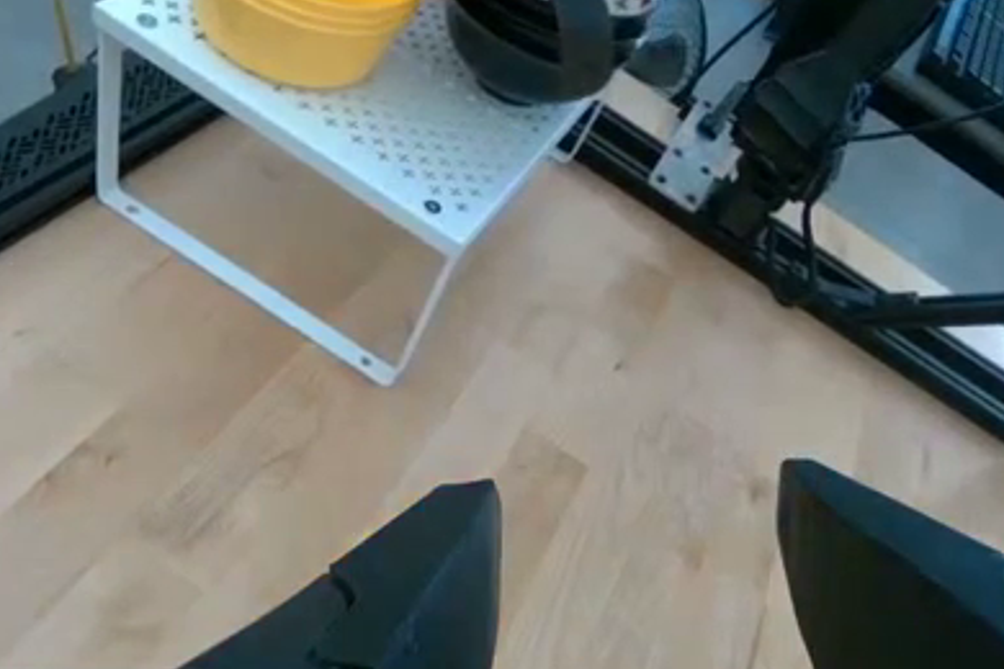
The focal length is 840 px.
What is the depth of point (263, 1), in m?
0.377
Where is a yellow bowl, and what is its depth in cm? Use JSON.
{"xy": [294, 52], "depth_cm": 40.1}
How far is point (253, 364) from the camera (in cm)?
48.0
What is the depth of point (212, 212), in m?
0.534
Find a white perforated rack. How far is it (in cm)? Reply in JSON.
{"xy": [408, 135], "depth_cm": 44.3}
